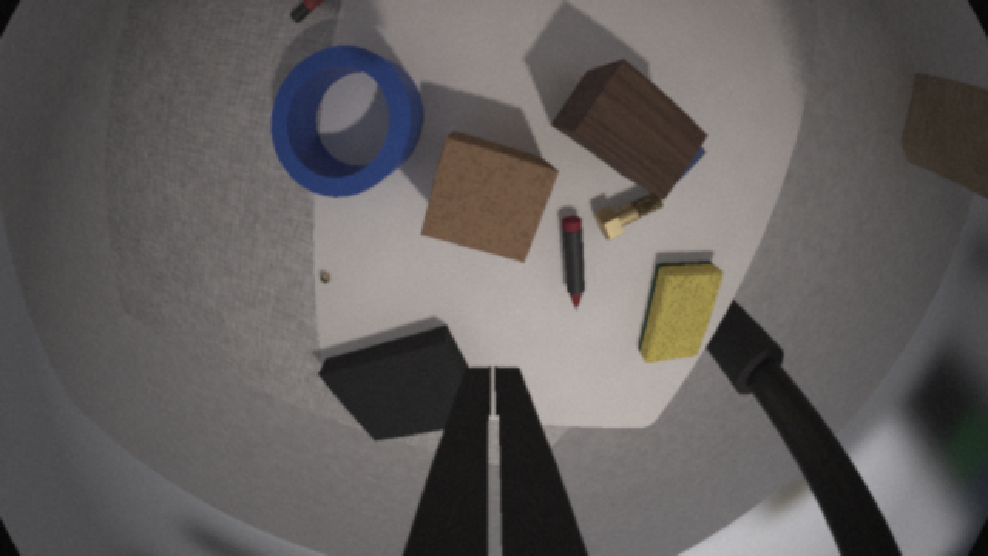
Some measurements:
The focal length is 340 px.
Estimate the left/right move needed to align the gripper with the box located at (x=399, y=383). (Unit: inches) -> left: 3.7
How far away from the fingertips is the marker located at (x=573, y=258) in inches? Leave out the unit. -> 7.7
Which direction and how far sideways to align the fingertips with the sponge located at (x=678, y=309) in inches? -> right: 7.0
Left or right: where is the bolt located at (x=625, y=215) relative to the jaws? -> right
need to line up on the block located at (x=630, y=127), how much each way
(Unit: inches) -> right: 3.2, up: 2.6
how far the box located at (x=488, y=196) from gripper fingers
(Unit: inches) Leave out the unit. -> 5.3
